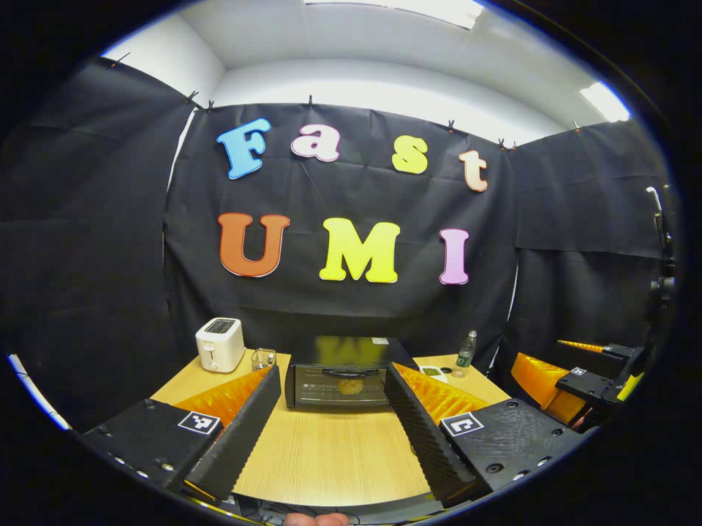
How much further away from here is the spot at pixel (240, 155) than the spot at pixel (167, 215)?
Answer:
131 mm
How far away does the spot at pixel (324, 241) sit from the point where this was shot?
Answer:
924 mm
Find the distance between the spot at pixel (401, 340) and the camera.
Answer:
957 mm
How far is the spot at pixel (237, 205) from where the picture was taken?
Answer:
852 mm
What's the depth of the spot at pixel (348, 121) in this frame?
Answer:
908 mm
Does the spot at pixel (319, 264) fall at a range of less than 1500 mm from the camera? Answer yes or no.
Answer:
yes
